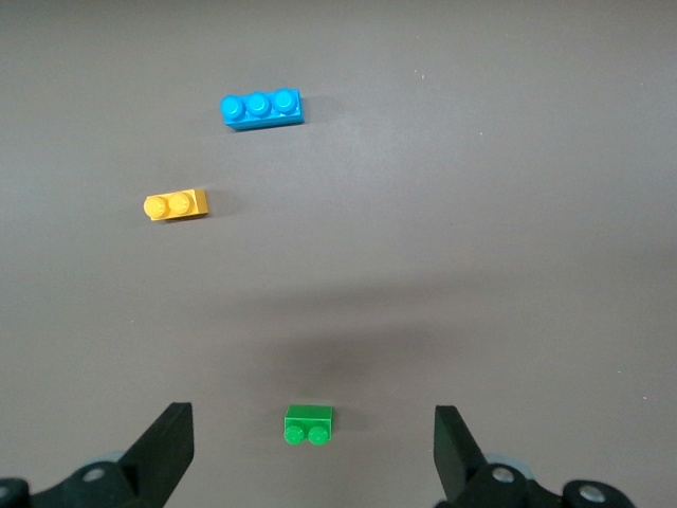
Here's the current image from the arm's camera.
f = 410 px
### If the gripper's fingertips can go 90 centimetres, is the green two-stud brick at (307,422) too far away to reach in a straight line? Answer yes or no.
no

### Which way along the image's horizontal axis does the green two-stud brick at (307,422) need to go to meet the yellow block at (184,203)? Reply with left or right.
left

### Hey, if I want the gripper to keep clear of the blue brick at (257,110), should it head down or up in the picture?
down

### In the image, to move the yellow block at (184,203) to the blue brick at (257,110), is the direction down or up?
up

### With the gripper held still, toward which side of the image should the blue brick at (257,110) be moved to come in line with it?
right

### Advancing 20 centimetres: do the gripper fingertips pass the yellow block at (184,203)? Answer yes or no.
no

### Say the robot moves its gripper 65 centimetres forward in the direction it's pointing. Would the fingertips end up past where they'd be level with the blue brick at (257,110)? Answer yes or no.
yes

